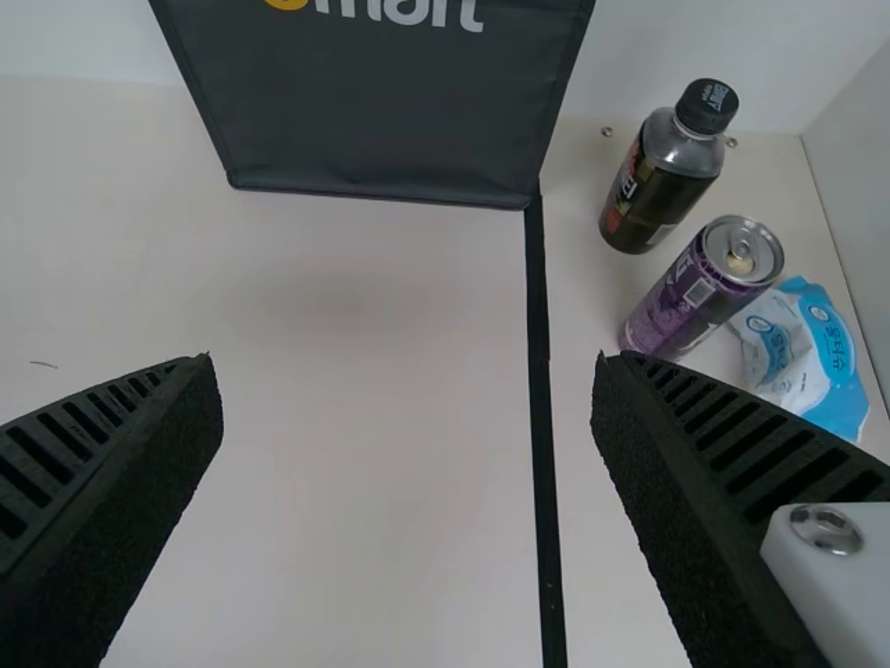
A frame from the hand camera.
With the gripper opened to 5 cm, will the dark bottle fit between the fingers?
No.

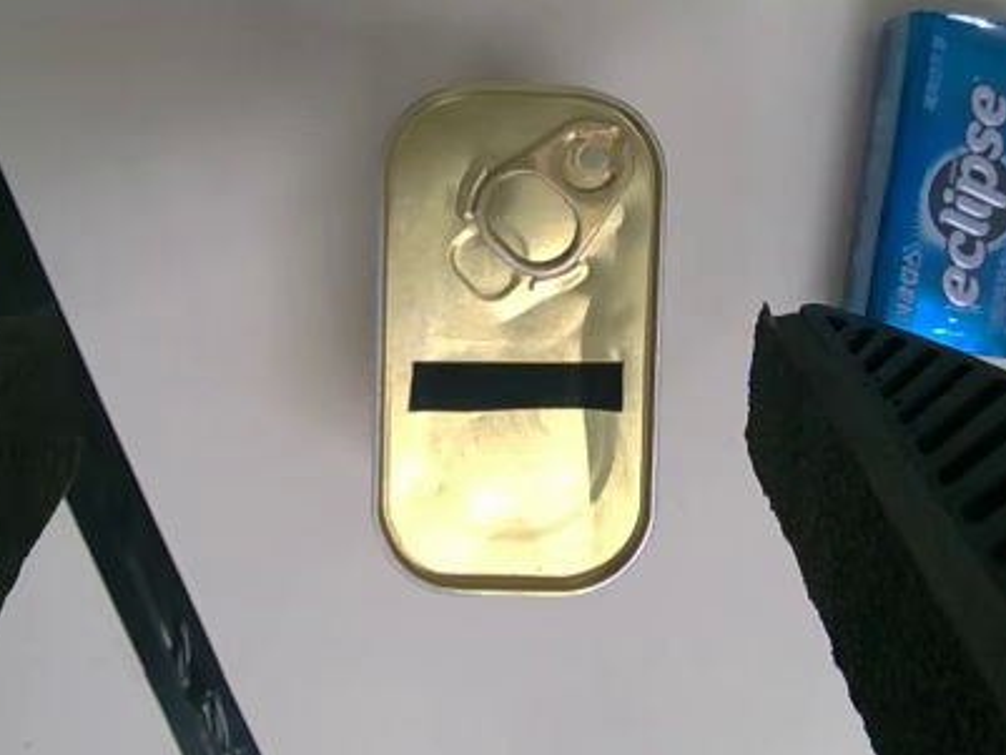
With the gripper opened to 4 cm, will the gold tin fit between the fingers?
No.

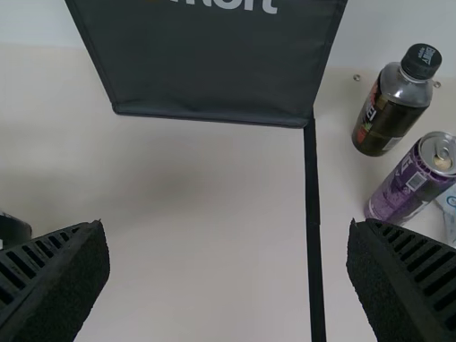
With the gripper opened to 2.8 cm, will the bottle fit between the fingers?
No.

